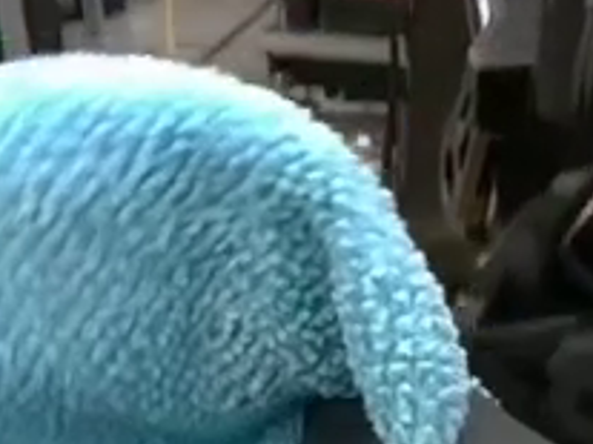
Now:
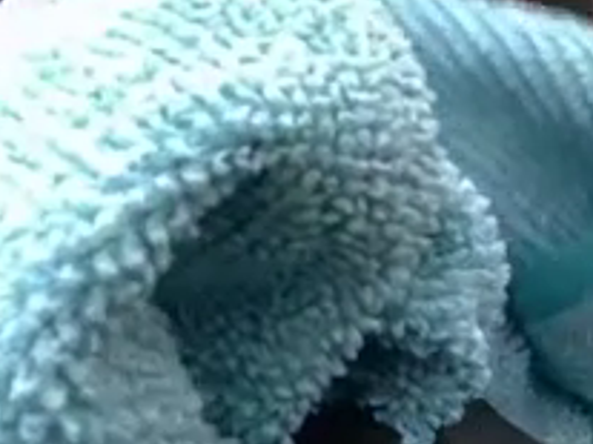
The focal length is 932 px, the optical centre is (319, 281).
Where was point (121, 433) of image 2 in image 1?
moved
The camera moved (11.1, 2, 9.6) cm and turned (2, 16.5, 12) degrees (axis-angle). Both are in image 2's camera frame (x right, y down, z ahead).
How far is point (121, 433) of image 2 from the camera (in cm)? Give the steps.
Match in image 1: it moved, so can't triangulate
Depth by eye ≈ 7.4 cm
